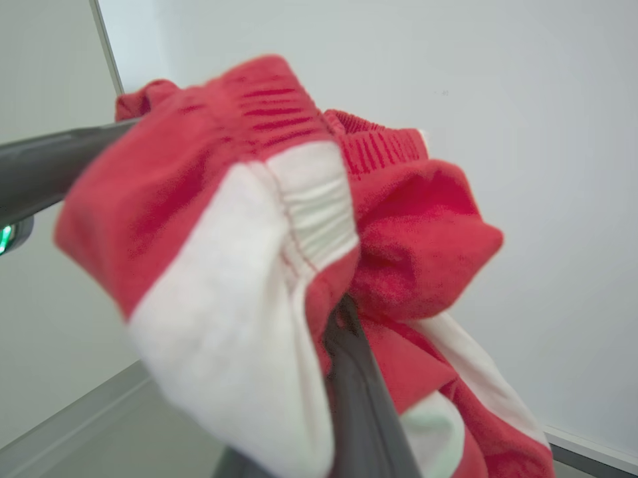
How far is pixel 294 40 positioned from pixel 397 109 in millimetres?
226

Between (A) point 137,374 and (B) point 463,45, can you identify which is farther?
(A) point 137,374

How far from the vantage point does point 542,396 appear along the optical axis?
20.33 inches

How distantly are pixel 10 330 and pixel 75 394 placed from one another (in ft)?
0.626

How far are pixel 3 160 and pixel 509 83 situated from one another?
1.565 feet

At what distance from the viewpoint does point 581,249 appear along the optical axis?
409mm

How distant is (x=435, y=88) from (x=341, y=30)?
0.583 feet

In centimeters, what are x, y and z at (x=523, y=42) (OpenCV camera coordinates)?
(23.6, -22.7, 37.8)

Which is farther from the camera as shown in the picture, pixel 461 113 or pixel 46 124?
pixel 46 124

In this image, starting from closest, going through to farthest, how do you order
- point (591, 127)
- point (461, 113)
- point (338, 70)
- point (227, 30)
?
point (591, 127) → point (461, 113) → point (338, 70) → point (227, 30)

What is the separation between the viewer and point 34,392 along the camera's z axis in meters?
0.582

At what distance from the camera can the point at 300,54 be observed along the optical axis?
0.577m

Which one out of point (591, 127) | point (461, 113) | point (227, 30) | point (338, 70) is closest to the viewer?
point (591, 127)

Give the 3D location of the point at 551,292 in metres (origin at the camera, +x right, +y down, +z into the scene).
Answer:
(0.337, 0.077, 0.451)

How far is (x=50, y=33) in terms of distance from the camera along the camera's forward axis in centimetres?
60.6

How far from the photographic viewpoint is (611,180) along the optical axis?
14.45 inches

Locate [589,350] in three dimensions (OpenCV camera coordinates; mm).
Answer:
(396, 162, 443)

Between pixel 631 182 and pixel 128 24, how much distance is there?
992 millimetres

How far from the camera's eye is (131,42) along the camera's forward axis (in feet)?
2.494

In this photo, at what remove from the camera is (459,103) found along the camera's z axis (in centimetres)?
44.5

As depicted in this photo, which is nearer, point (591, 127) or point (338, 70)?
point (591, 127)

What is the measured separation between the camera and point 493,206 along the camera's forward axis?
0.463 meters
